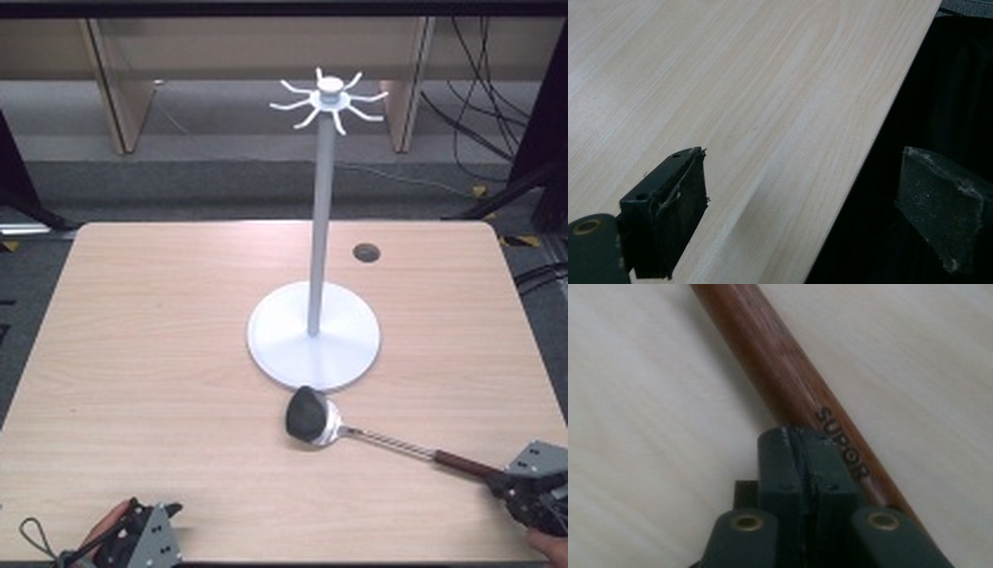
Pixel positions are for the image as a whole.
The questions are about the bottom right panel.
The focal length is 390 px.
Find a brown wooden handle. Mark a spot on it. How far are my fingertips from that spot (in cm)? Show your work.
Where the fingertips would meet: at (785, 454), depth ≈ 11.2 cm
Brown wooden handle: at (761, 344), depth ≈ 10.1 cm
Forward = object depth − fingertip depth = 10.1 − 11.2 = -1.1 cm
Right of the fingertips ≈ -0.7 cm
Down from the fingertips ≈ -2.9 cm
Straight-line distance = √(forward² + right² + down²) = √((-1.1)² + (-0.7)² + (-2.9)²) = 3.2 cm
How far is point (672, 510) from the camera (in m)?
0.12
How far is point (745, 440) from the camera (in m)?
0.12
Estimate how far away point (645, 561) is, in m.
0.11
